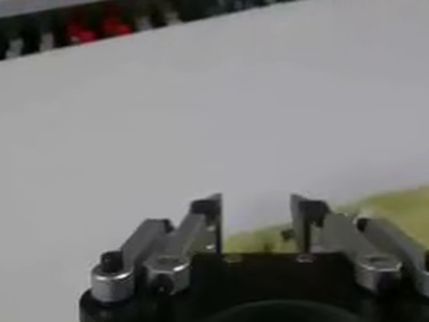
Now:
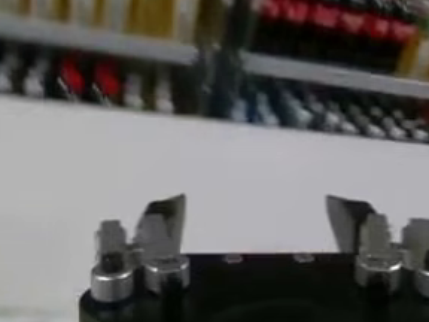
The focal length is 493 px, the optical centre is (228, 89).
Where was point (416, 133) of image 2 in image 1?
out of view
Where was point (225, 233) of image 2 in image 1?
[337, 93]
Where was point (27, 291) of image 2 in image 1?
[194, 193]
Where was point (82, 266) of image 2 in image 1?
[229, 158]
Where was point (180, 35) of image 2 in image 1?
out of view
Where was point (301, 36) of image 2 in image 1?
out of view
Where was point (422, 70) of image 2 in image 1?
out of view
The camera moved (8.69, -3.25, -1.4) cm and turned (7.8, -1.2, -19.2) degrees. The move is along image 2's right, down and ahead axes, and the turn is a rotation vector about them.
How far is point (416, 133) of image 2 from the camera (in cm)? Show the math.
Same point in image 1: out of view, so can't triangulate
Depth ≈ 131.3 cm
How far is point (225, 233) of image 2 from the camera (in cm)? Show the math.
Same point in image 1: (337, 93)
Lens distortion: small
Corrected for the turn = (337, 93) rotated by (-7.8, 1.2, 19.2) degrees = (331, 198)
Parallax in x = 331 - 225 = 106 px
Pixels from centre = 331 - 228 = 103 px
Depth = (focal length × move right - pixels from centre × move ahead) / parallax = (493 × 8.69 - 103 × (-1.4)) / 106 = (4284.17 - (-144.2)) / 106 = 4428.37 / 106 = 41.8 cm
